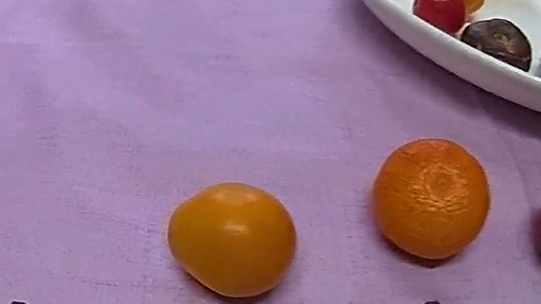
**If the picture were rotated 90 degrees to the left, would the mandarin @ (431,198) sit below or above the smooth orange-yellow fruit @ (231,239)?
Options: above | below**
above

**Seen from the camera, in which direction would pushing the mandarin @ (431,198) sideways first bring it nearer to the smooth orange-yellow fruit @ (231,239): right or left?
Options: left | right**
left

